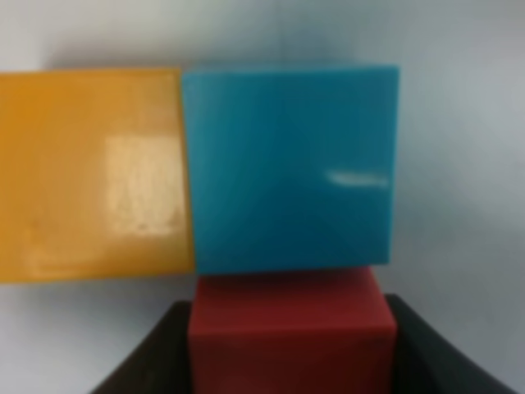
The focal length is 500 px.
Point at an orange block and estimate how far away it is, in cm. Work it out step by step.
Pixel: (95, 203)
Endpoints: (85, 71), (97, 276)
Span in the image = √((97 - 85)² + (276 - 71)²) = 205 px
True span ≈ 4.1 cm
Depth = focal length · true span / span in the image = 500 · 4.1 / 205 = 10.0 cm
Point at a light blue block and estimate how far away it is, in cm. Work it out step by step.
Pixel: (290, 148)
Endpoints: (190, 172), (393, 167)
Span in the image = √((393 - 190)² + (172 - 167)²) = 203 px
True span ≈ 4.1 cm
Depth = focal length · true span / span in the image = 500 · 4.1 / 203 = 10.1 cm
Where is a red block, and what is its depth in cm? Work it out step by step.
Pixel: (261, 352)
Endpoints: (189, 331), (395, 331)
Span in the image = 395 - 189 = 206 px
True span ≈ 4.5 cm
Depth = focal length · true span / span in the image = 500 · 4.5 / 206 = 10.9 cm
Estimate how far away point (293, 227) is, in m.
0.103
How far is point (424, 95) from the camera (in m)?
0.126
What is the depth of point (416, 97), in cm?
12.6
